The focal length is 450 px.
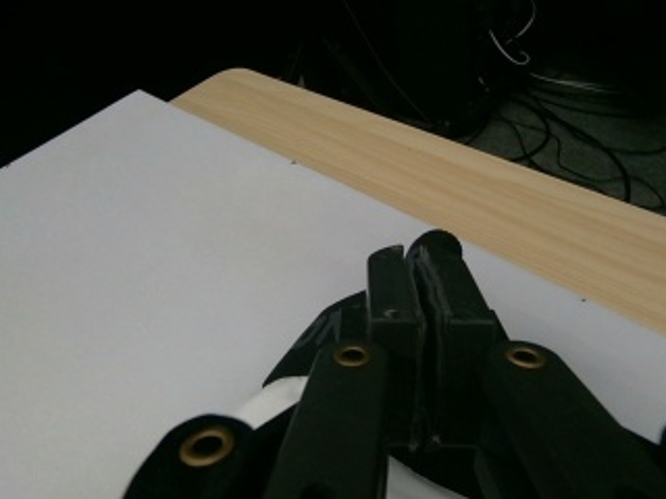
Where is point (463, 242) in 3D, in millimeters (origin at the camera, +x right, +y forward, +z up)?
(72, 245, 4)

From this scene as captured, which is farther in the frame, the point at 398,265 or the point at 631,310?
the point at 631,310

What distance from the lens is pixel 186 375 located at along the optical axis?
0.715ft

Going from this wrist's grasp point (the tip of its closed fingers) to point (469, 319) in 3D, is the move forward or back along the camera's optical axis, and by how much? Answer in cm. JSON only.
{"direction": "back", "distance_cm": 3.7}

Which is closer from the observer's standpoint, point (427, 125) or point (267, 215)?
point (267, 215)

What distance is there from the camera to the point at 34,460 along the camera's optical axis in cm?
20.4

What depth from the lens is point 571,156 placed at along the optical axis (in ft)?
4.066

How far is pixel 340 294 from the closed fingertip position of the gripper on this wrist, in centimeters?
12.4

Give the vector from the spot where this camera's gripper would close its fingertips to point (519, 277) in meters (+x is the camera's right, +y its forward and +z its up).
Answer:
(0.077, 0.110, -0.008)

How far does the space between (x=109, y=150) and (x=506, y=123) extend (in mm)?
1286

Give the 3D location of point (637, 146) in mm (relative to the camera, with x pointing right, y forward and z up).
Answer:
(866, 1217, 293)

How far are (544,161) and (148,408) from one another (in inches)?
50.63

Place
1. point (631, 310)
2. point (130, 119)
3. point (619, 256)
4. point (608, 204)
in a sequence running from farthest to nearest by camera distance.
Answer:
point (130, 119) > point (608, 204) > point (619, 256) > point (631, 310)

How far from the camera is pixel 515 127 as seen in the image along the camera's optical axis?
1361mm

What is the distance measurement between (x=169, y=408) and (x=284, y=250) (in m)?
0.100

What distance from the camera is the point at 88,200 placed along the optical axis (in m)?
0.326

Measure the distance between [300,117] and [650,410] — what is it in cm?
32.3

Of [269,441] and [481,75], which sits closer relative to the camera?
[269,441]

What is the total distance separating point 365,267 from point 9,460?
18.2 centimetres

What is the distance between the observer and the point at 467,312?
3.02 inches

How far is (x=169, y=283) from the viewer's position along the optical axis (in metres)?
0.260

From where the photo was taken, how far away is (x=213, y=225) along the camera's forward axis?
0.941 ft

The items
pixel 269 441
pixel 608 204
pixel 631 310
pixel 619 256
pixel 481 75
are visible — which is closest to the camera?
pixel 269 441

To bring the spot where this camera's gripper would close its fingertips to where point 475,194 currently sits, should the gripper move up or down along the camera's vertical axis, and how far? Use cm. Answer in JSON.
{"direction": "up", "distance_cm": 4.3}

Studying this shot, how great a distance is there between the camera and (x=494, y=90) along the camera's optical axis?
1323 mm

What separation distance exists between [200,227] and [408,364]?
0.758 feet

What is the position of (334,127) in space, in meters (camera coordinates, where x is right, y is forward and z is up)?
(0.002, 0.373, 0.100)
